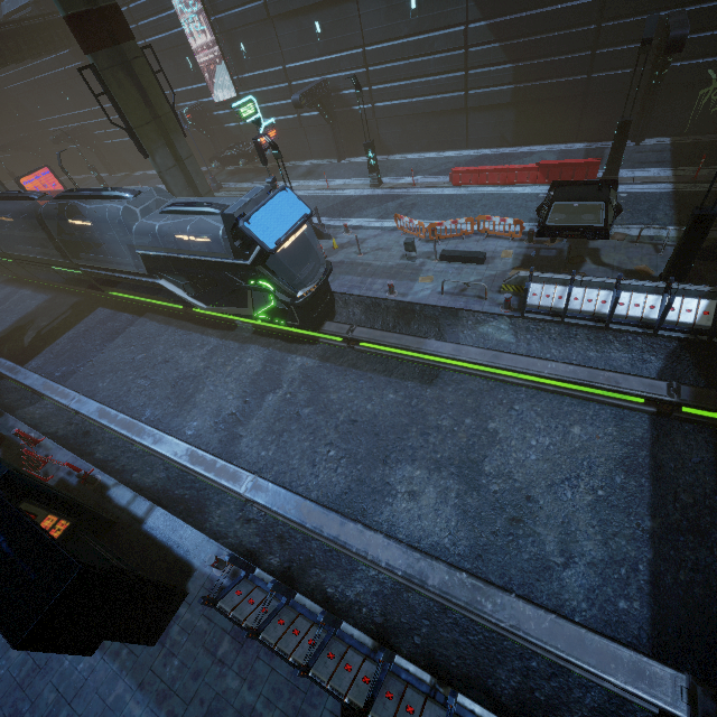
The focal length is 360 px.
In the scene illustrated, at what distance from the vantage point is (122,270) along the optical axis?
16578 millimetres

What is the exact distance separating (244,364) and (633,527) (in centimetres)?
1369

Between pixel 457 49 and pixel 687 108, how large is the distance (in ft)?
38.0

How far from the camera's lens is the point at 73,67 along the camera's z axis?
3186cm

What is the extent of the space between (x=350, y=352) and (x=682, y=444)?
1040cm

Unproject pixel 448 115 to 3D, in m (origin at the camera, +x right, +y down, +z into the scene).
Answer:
(5.49, -14.76, 21.81)

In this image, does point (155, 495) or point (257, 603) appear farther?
point (155, 495)

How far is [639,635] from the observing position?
7.14 metres

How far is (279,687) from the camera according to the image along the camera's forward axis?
6977 mm

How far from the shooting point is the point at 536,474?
9.63 meters

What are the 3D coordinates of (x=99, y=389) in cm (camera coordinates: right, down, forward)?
(-1180, 140, 1631)

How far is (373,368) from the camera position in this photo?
13.5 m

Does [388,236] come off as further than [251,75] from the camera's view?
No

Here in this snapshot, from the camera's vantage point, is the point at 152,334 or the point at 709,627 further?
the point at 152,334

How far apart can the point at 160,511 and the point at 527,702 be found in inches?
378

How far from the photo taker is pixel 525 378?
11469mm

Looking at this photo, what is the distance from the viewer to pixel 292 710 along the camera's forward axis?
22.0 feet

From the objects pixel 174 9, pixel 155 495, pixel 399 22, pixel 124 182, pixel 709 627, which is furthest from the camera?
pixel 124 182

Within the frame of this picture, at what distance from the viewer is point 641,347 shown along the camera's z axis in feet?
35.3

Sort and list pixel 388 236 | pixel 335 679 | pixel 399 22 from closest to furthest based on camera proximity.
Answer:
pixel 335 679
pixel 388 236
pixel 399 22

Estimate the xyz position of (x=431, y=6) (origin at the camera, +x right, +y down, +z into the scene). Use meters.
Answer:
(3.80, -18.23, 18.55)

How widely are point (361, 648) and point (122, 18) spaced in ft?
73.4

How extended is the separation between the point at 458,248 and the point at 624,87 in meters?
12.1
